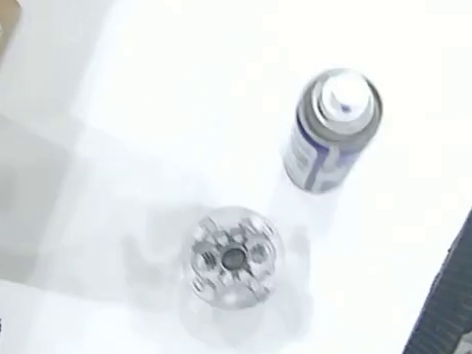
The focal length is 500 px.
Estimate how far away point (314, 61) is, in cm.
36.7
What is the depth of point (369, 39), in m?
0.368
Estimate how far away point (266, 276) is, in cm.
28.5
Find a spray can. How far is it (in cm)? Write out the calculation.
Pixel: (339, 109)
Opposite edges: (295, 113), (364, 147)
Span in pixels = sqrt((364 - 295)^2 + (147 - 113)^2) = 77 px
Actual span: about 4.0 cm
Distance from the camera = focal length * actual span / span in pixels = 500 * 4.0 / 77 = 26.0 cm
